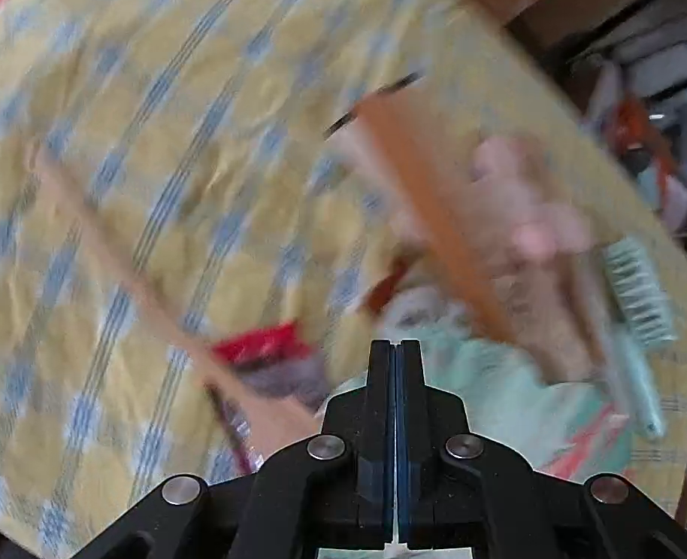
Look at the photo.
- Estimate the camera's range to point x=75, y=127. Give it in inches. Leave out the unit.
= 6.8
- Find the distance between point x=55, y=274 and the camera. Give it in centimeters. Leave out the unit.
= 16.3
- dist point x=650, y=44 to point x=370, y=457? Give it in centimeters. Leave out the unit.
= 116.4
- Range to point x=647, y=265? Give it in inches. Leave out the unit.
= 10.0
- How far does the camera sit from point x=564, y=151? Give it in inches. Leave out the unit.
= 12.1
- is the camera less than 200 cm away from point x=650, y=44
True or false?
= True.
